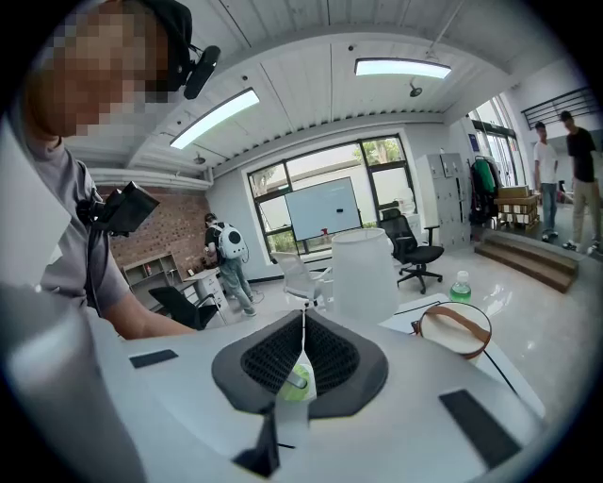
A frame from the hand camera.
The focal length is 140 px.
- pixel (267,300) depth from viewpoint (metres): 2.5
- point-to-point distance pixel (267,300)–pixel (351,294) (metres): 2.5
- pixel (237,130)/pixel (377,157) farther from lens: pixel (377,157)
- farther from viewpoint pixel (337,123) vs pixel (235,160): pixel (235,160)
- pixel (236,143) distance to camera (metres): 2.2
- pixel (337,123) → pixel (237,130) length (metres): 1.8
